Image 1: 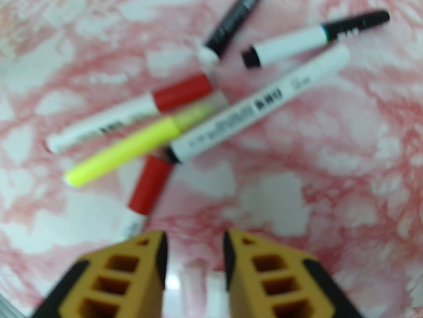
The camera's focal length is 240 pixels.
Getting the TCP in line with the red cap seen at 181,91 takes 12 mm left and 31 mm up.
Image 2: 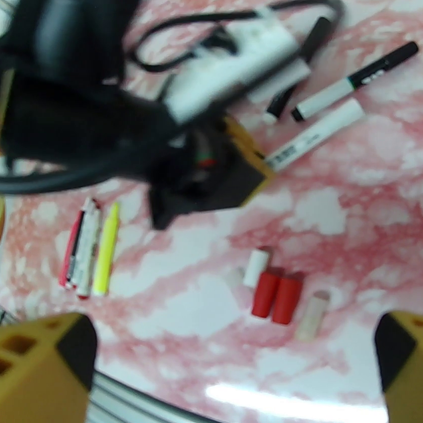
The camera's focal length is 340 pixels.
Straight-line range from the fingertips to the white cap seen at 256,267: 185 mm.
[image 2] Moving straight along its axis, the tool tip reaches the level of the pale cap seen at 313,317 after 104 mm.
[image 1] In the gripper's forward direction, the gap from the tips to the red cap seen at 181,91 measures 91 mm.
